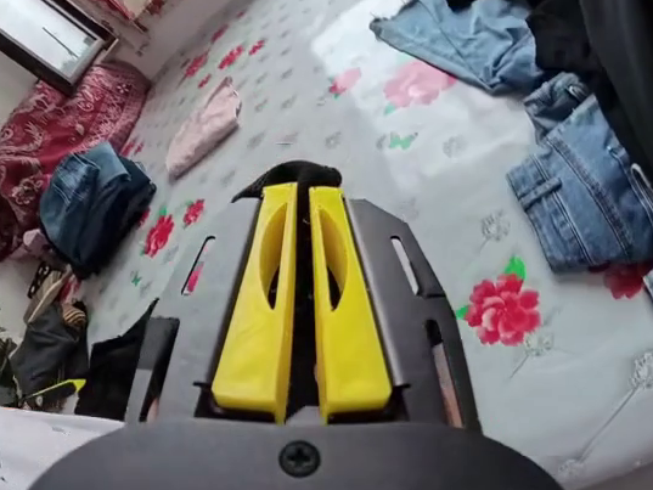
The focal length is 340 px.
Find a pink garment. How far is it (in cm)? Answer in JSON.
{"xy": [214, 120], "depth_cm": 95.3}
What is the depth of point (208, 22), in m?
1.80
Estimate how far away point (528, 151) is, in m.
0.37
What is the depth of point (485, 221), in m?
0.37
